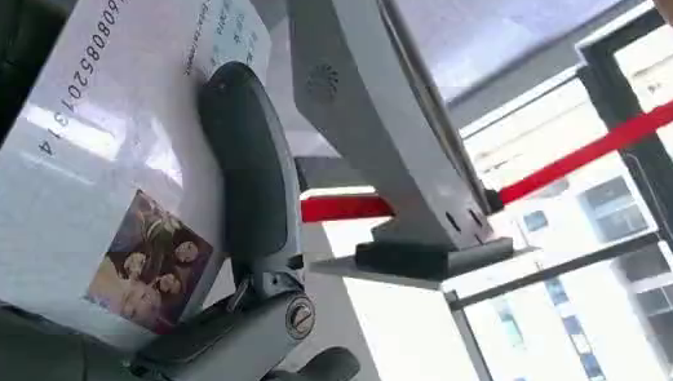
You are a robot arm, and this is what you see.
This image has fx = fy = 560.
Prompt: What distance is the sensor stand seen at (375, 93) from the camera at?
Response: 1.27 m

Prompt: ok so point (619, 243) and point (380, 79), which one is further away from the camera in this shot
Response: Point (619, 243)

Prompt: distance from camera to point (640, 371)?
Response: 3.41 m

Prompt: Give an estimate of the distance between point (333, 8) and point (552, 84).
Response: 2.73 m

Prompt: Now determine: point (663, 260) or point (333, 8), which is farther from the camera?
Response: Point (663, 260)

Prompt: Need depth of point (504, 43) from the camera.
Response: 3.23 m

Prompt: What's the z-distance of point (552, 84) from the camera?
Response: 3.68 m

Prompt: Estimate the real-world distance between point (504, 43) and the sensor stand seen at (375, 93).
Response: 2.20 m

